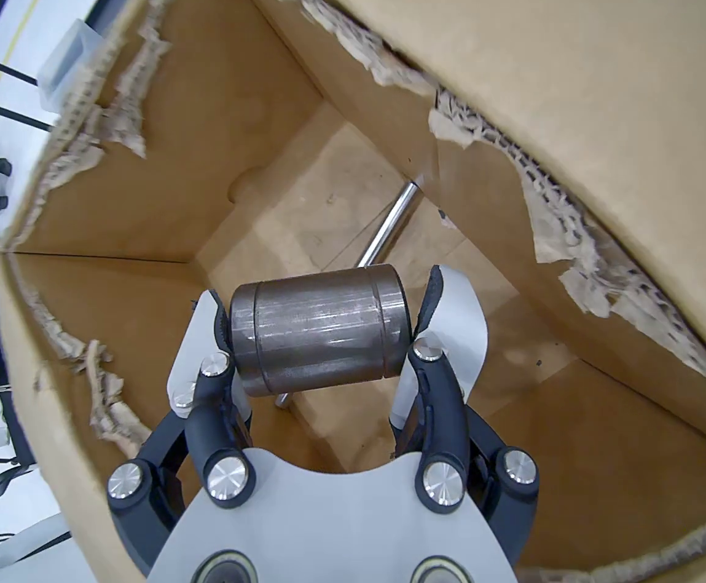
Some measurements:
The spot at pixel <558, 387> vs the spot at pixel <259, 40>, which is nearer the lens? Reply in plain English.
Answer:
The spot at pixel <259, 40>, by the look of it.
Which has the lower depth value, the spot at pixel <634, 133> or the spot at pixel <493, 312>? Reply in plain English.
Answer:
That's the spot at pixel <634, 133>.
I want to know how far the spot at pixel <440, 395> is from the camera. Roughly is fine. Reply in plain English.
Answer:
I'd estimate 3 inches.
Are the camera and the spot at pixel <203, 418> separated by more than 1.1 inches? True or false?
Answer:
true
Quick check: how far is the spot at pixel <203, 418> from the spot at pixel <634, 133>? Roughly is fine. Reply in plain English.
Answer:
Somewhere around 5 inches.
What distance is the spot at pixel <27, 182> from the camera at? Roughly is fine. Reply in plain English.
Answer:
It's about 6 inches away.
